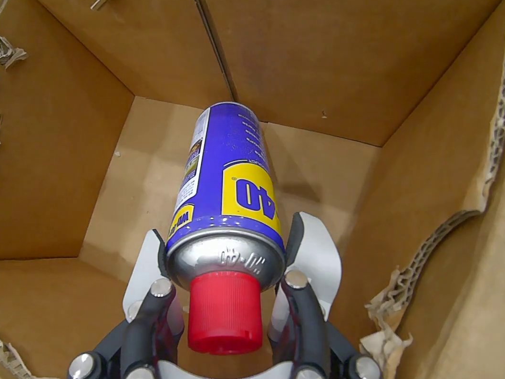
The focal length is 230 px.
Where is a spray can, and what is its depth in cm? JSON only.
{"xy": [224, 244], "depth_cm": 9.8}
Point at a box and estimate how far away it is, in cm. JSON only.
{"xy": [387, 88], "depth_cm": 14.6}
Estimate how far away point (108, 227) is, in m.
0.276
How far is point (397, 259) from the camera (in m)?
0.118
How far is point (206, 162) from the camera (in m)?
0.133
